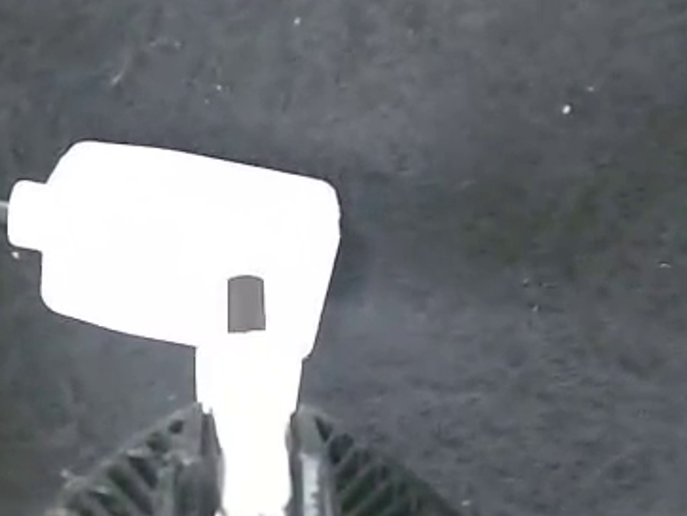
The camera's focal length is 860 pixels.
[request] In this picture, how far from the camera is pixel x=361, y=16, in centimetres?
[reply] Looks like 14.2 cm.
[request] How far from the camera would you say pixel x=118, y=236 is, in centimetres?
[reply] Looks like 14.2 cm.
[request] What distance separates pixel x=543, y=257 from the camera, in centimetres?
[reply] Approximately 16.3 cm.
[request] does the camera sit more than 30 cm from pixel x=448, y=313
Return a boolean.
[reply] False
